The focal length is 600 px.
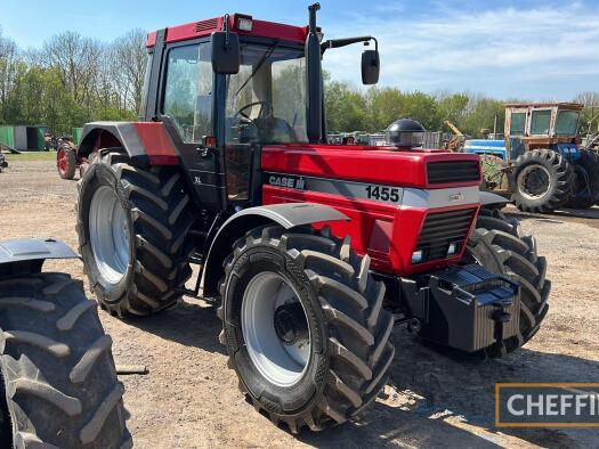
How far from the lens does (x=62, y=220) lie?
1064 cm

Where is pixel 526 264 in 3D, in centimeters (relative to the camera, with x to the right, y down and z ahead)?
(165, 29, 439)

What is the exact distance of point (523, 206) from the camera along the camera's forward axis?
13371 millimetres

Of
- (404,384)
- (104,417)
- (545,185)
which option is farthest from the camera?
(545,185)

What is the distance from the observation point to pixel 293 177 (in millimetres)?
4493

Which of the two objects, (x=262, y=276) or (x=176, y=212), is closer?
(x=262, y=276)

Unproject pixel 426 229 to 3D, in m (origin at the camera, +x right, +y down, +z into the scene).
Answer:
(0.82, 0.03, 3.93)

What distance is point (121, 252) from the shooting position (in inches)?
232

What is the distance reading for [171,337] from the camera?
201 inches

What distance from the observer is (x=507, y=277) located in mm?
4213

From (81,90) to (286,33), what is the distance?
178ft

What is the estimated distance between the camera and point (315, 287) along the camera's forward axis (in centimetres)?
334

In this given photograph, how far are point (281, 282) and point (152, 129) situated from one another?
236 cm

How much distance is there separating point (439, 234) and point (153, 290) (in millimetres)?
2485

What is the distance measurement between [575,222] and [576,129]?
4056 millimetres

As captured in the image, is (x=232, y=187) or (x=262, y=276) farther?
(x=232, y=187)

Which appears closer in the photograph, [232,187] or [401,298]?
[401,298]

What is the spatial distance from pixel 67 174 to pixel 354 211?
54.0 feet

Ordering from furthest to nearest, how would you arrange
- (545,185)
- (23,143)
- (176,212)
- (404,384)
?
(23,143), (545,185), (176,212), (404,384)

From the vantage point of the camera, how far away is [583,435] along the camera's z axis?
375 cm

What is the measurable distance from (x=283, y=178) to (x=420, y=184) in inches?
47.8

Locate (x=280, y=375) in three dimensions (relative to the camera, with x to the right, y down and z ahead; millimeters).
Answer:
(-125, 972, 3850)

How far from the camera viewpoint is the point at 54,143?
40457 mm
